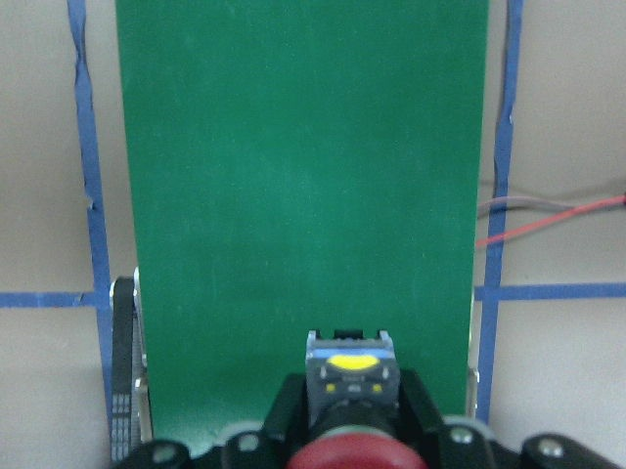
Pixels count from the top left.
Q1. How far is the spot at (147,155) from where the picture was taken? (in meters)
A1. It's roughly 0.190 meters from the lens.

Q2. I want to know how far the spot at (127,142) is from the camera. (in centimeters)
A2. It's 18.8 centimeters away.

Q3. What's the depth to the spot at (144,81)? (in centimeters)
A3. The camera is 18.4 centimeters from the spot at (144,81).

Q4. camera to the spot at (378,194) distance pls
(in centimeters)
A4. Close to 19.8 centimeters.

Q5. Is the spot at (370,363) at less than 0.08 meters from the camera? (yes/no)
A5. No

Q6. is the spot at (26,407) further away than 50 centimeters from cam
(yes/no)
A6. No

